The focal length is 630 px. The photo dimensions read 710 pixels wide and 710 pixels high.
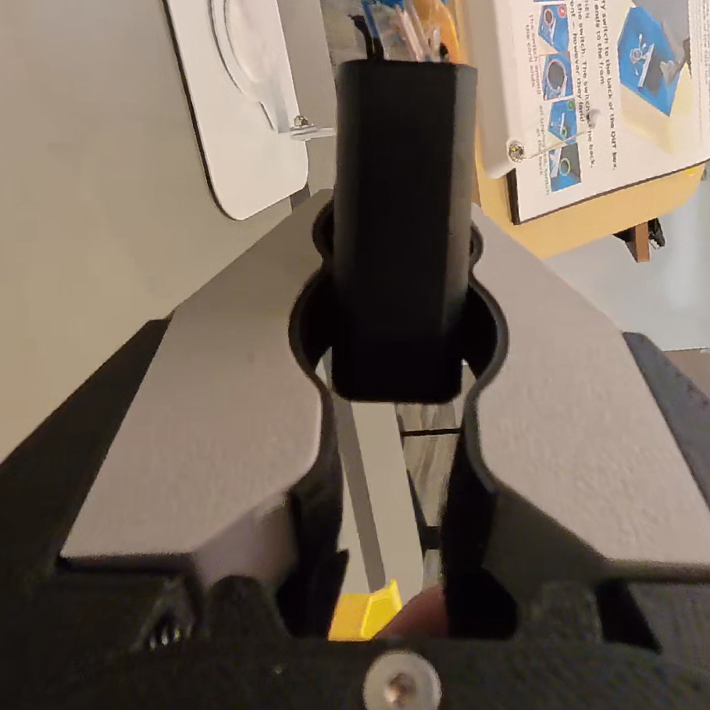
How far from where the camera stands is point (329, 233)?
11.5cm

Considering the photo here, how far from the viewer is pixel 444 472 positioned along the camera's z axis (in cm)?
481.9

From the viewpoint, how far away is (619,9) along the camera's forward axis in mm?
375

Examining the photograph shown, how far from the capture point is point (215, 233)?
0.37 meters

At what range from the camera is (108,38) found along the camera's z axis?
282mm

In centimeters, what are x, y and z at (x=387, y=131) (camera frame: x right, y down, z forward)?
(0.5, -3.2, 8.5)

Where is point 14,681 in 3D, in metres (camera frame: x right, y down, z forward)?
(-0.028, 0.027, 0.061)

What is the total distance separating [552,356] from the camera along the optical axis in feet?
0.29

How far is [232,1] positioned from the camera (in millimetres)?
376

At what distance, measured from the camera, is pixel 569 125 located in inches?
14.87

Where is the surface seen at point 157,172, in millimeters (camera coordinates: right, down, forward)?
(-100, -96, 318)

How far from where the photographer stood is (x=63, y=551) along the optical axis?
0.228 ft
